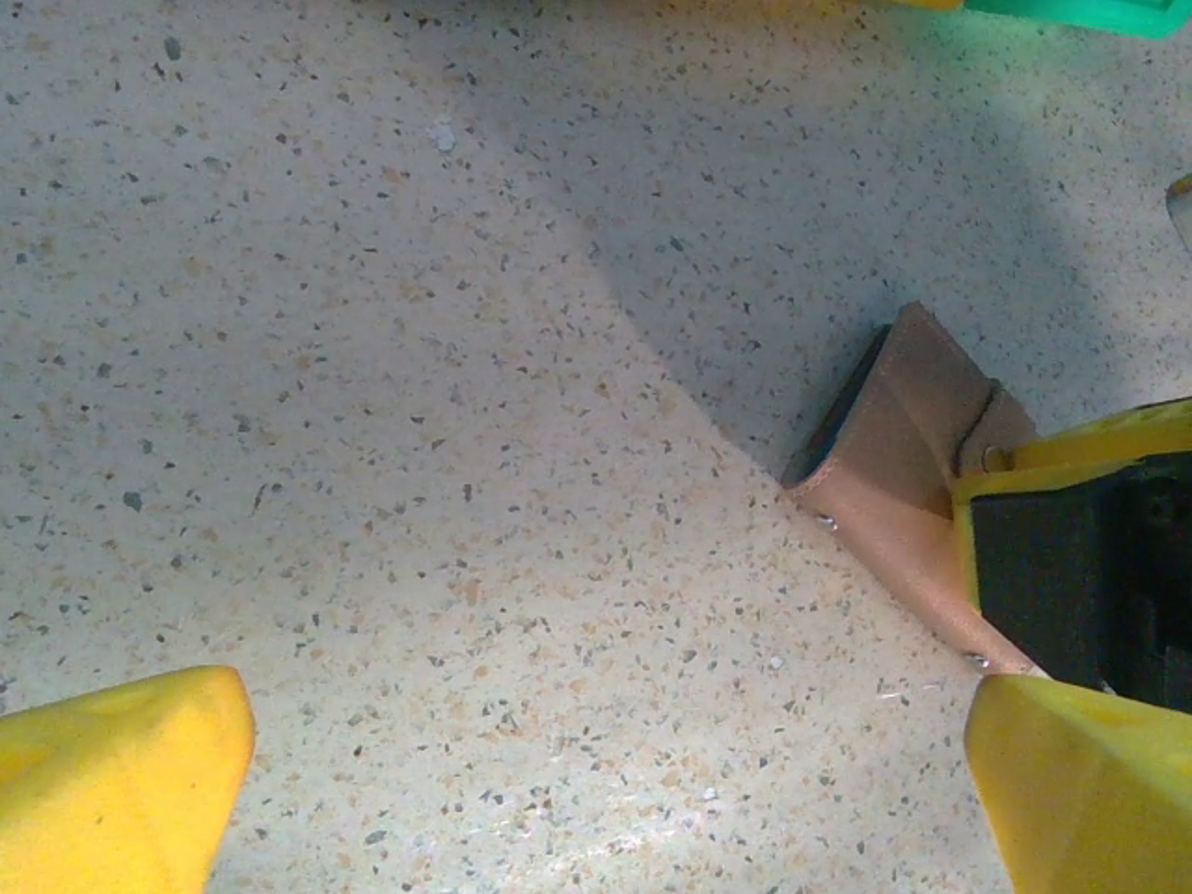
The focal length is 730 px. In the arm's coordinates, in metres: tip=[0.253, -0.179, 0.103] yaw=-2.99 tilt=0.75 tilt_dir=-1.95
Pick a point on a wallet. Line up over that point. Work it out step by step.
Wallet: pixel (917, 419)
Spot straight below the gripper: (444, 638)
Gap right in the image ≈ 0.134 m
Gap up in the image ≈ 0.061 m
Image right, in the arm's axes = (cos(yaw), sin(yaw)) = (cos(-2.99), sin(-2.99)) = (-0.989, -0.151)
Image up, in the arm's axes = (-sin(yaw), cos(yaw)) = (0.151, -0.989)
Move = gap right × image right + gap up × image up = 0.134 × (-0.989, -0.151) + 0.061 × (0.151, -0.989) = (-0.123, -0.081) m
Goal = tip + move = (0.253, -0.179) + (-0.123, -0.081) = (0.130, -0.260) m
Length of the move = √((-0.123)² + (-0.081)²) = 0.147 m
Lined up before moving (within 0.02 m)? 0.147 ≥ 0.02, so no
